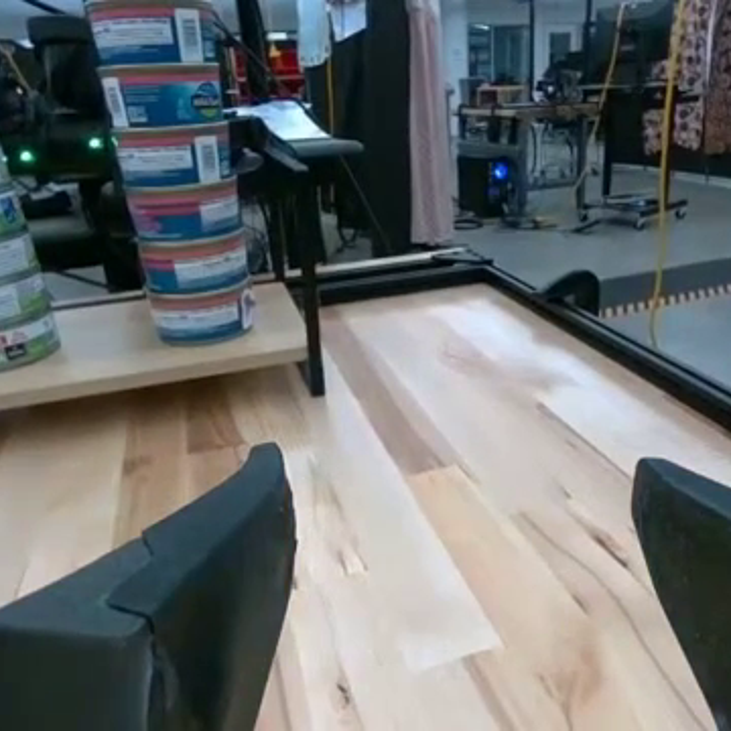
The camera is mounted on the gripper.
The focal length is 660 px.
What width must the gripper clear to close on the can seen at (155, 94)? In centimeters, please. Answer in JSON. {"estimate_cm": 4}
